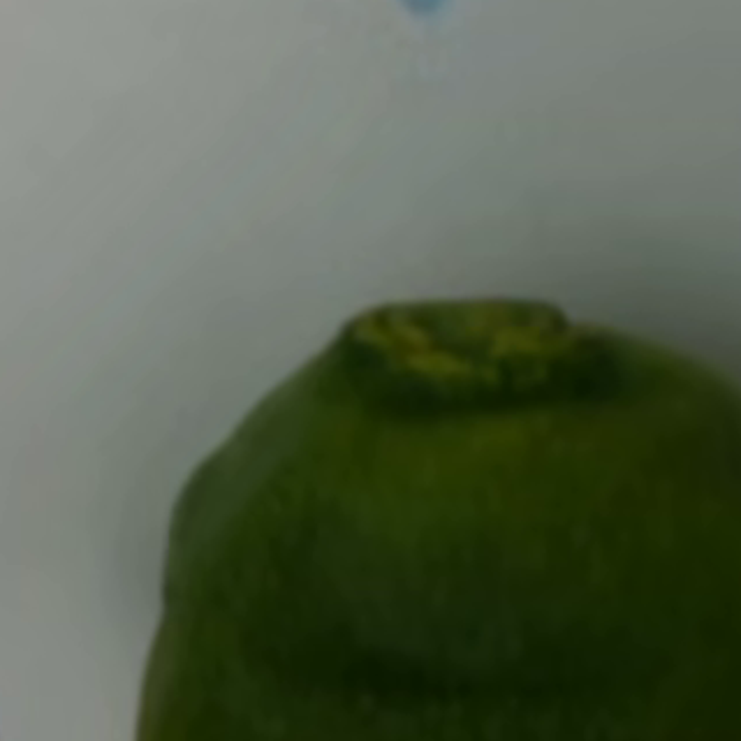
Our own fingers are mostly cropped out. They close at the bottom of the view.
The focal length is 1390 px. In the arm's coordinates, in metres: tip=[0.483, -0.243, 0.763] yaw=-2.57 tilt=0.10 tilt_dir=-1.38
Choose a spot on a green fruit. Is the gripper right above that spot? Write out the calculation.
Green fruit: pixel (536, 635)
Going straight down, the gripper lands at: (517, 731)
Gap right in the image ≈ -0.001 m
Gap up in the image ≈ 0.019 m
Image right, in the arm's axes = (cos(yaw), sin(yaw)) = (cos(-2.57), sin(-2.57)) = (-0.841, -0.541)
Image up, in the arm's axes = (-sin(yaw), cos(yaw)) = (0.541, -0.841)
Move = gap right × image right + gap up × image up = -0.001 × (-0.841, -0.541) + 0.019 × (0.541, -0.841) = (0.011, -0.015) m
Goal = tip + move = (0.483, -0.243) + (0.011, -0.015) = (0.494, -0.258) m
Distance to move = √(0.011² + (-0.015)²) = 0.019 m
Lined up (within 0.02 m)? 0.019 < 0.02, so yes
